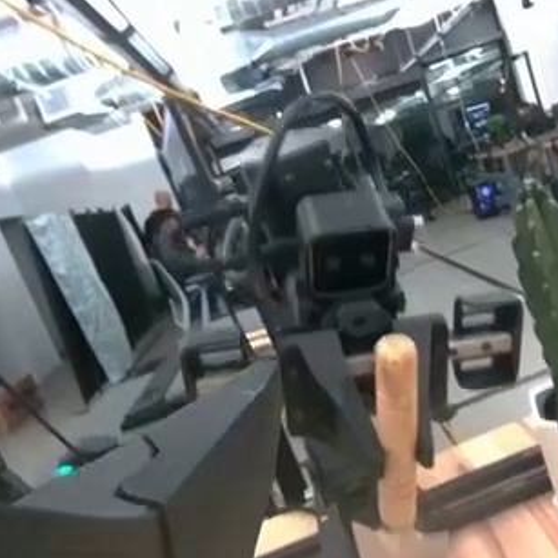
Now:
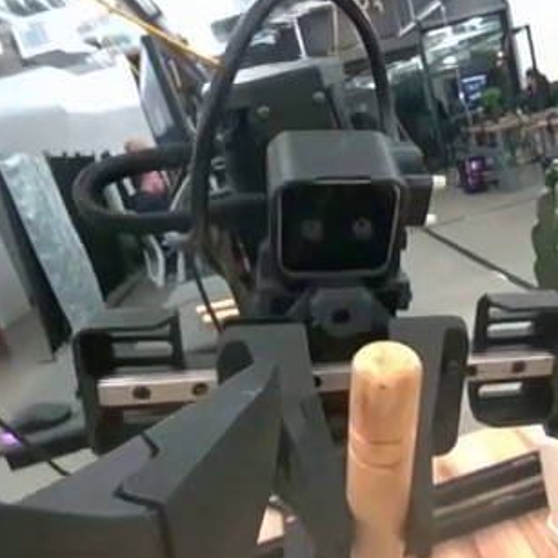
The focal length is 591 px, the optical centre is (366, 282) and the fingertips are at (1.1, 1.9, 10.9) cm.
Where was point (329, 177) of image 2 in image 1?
[343, 227]
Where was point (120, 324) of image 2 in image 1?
[207, 340]
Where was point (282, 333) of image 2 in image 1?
[322, 336]
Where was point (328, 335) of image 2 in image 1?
[351, 335]
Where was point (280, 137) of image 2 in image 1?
[305, 199]
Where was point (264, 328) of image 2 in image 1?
[309, 334]
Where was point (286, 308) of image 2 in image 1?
[319, 319]
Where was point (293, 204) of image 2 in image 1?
[320, 247]
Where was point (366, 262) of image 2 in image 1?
[371, 281]
